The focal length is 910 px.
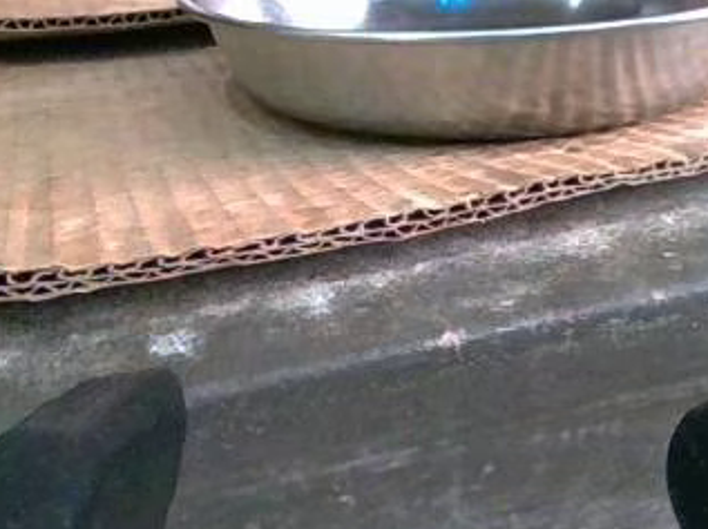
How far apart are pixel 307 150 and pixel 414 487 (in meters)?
0.090

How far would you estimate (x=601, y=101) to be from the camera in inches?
7.87

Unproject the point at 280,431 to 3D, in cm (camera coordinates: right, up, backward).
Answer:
(-1.2, -2.7, -14.5)

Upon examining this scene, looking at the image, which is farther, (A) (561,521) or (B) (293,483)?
(A) (561,521)

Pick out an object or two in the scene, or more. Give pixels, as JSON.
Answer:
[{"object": "shallow steel dish", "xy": [499, 23]}]

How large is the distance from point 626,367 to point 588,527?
38mm

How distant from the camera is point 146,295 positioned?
0.542 feet

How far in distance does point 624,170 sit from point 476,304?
0.045 m

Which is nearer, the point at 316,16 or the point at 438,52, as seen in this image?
the point at 438,52

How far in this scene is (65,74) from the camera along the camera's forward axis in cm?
29.9

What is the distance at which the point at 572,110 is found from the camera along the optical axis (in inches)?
7.84

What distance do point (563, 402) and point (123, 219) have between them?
0.291 ft

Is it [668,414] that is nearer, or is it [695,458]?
[695,458]

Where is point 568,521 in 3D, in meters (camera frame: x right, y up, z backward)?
(0.042, -0.050, -0.173)

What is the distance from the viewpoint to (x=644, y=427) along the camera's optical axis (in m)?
0.168

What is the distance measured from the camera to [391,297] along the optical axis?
159mm

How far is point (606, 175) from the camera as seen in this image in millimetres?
176

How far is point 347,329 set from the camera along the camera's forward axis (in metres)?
0.151
